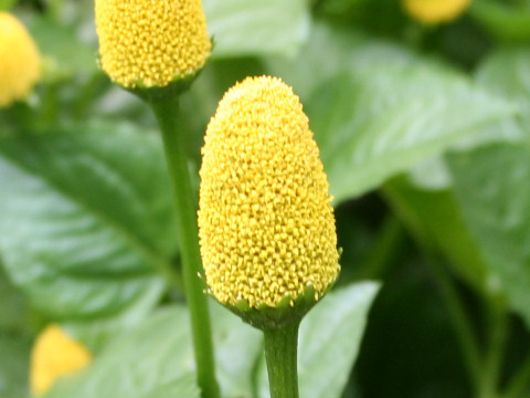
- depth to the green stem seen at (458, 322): 23.3 cm.
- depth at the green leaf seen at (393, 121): 21.8 cm.
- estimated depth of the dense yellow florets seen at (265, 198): 12.6 cm.
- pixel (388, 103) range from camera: 22.4 cm.
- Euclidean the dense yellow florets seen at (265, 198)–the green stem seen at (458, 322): 11.5 cm.
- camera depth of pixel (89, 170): 21.5 cm.
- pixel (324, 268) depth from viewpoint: 12.9 cm.
